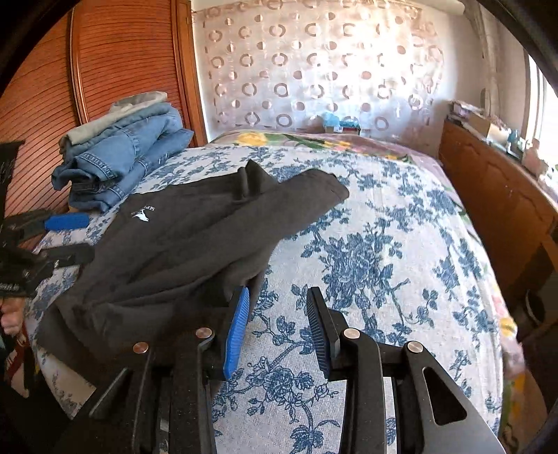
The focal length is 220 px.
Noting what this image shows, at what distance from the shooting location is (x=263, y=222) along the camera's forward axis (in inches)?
6.92

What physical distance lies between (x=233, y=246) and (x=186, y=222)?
0.222ft

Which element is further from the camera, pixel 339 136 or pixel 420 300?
pixel 339 136

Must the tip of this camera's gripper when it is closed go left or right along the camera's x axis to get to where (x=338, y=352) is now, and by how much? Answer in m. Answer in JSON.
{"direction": "right", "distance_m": 0.022}

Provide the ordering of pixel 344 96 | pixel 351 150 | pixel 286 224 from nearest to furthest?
1. pixel 286 224
2. pixel 351 150
3. pixel 344 96

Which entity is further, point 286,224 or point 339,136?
point 339,136

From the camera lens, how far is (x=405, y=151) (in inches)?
41.28

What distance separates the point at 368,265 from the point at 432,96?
2.089 m

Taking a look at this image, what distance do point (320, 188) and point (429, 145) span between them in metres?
2.077

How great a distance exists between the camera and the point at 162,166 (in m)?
0.356

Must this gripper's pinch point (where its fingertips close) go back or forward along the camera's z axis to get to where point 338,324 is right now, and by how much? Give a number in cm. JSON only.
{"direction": "back", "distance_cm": 4.5}

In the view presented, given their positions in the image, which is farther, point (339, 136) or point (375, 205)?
point (339, 136)

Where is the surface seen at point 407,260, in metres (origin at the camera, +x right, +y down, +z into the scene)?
(0.114, 0.018, 0.163)

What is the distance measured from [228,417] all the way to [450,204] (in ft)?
1.088

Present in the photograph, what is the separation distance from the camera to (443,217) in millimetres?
203

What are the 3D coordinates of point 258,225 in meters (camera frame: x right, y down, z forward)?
(-0.015, -0.011, 0.174)

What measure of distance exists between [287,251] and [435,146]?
216.7 cm

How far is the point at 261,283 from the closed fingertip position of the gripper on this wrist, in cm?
3.1

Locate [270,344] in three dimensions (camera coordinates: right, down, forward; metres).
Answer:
(-0.005, 0.066, 0.124)

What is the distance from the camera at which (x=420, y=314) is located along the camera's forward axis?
0.127 meters

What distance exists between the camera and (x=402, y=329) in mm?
121

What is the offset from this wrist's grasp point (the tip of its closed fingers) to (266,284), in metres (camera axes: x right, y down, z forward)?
(-0.010, -0.003, 0.029)

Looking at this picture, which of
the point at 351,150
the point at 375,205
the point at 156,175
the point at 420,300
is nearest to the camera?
the point at 420,300

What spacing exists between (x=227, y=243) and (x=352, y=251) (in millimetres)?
103

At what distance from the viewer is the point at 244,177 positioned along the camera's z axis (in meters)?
0.244

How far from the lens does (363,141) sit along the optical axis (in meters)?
1.112

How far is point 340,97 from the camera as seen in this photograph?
1544 millimetres
